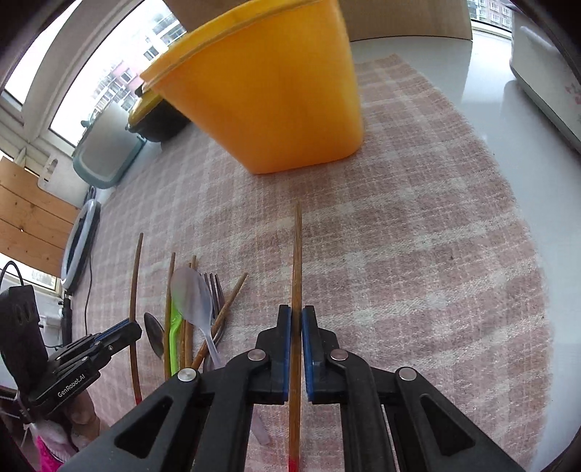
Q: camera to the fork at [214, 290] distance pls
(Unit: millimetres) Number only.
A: 180
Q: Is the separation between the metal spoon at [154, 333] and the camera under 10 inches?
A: yep
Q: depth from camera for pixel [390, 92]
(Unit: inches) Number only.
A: 7.2
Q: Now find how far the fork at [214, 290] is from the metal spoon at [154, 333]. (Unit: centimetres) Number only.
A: 8.9
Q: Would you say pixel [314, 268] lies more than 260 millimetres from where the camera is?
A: nope
